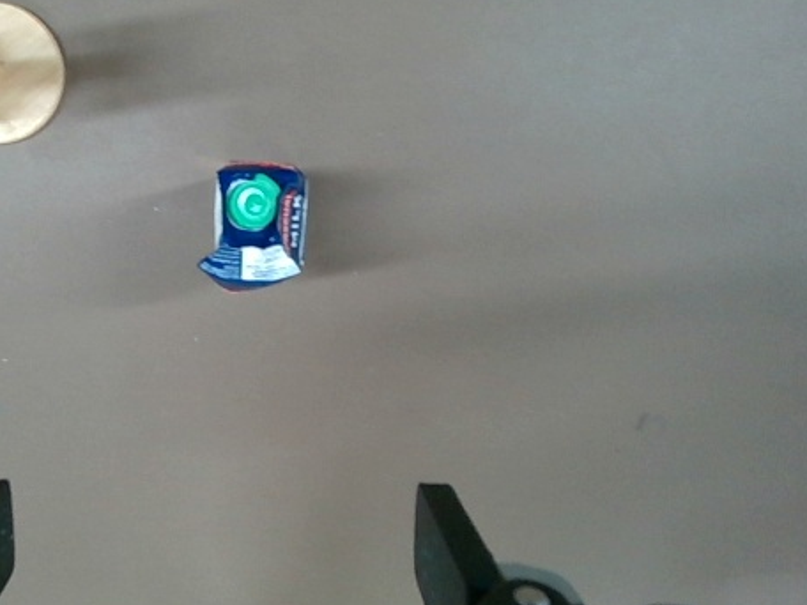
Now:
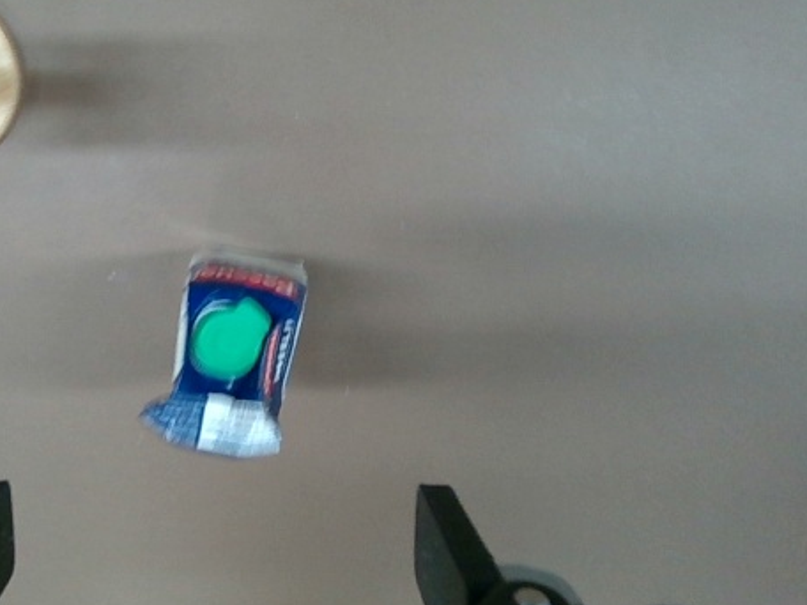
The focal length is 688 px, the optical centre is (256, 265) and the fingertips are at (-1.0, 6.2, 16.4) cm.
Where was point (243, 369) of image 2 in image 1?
[266, 221]
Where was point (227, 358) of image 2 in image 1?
[253, 214]
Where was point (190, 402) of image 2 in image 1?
[231, 251]
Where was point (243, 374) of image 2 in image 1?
[266, 224]
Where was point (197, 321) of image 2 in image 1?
[228, 192]
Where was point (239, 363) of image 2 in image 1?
[263, 217]
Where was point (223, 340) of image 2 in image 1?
[249, 202]
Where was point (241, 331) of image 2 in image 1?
[260, 195]
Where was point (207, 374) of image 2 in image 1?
[241, 227]
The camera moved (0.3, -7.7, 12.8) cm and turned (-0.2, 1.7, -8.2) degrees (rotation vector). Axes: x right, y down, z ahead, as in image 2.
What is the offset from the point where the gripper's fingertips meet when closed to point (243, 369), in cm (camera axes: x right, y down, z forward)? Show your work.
Same point in image 1: (266, 221)
Lens distortion: small
Without the rotation = (266, 221) rotated by (0.2, -1.7, 8.2) degrees = (252, 219)
Parallax in y = 219 − 369 = -150 px
Pixels from centre = 219 − 265 = -46 px
Depth = (focal length × move down − pixels from centre × move ahead) ÷ parallax = (688 × (-7.7) − (-46) × 12.8) ÷ (-150) = (-5297.6 − (-588.8)) ÷ (-150) = -4708.8 ÷ (-150) = 31.4 cm
Right of the camera = (x − centre x) × depth ÷ focal length = (243 − 256) × 31.4 ÷ 688 = -0.6 cm
Down from the camera = (y − centre y) × depth ÷ focal length = (369 − 265) × 31.4 ÷ 688 = 4.7 cm
Offset = (right, down, depth) − fingertips = (-0.6, 4.7, 31.4) − (-1.0, 6.2, 16.4) = (0.4, -1.5, 15.0) cm
Between the fingers? no
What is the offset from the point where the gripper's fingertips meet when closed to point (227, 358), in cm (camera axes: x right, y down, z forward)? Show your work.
Same point in image 1: (253, 214)
Lens distortion: small
Without the rotation = (253, 214) rotated by (0.2, -1.7, 8.2) degrees = (240, 210)
Parallax in y = 210 − 358 = -148 px
Pixels from centre = 210 − 265 = -55 px
Depth = (focal length × move down − pixels from centre × move ahead) ÷ parallax = (688 × (-7.7) − (-55) × 12.8) ÷ (-148) = (-5297.6 − (-704)) ÷ (-148) = -4593.6 ÷ (-148) = 31.0 cm
Right of the camera = (x − centre x) × depth ÷ focal length = (227 − 256) × 31.0 ÷ 688 = -1.3 cm
Down from the camera = (y − centre y) × depth ÷ focal length = (358 − 265) × 31.0 ÷ 688 = 4.2 cm
Offset = (right, down, depth) − fingertips = (-1.3, 4.2, 31.0) − (-1.0, 6.2, 16.4) = (-0.3, -2.0, 14.6) cm
Between the fingers? no
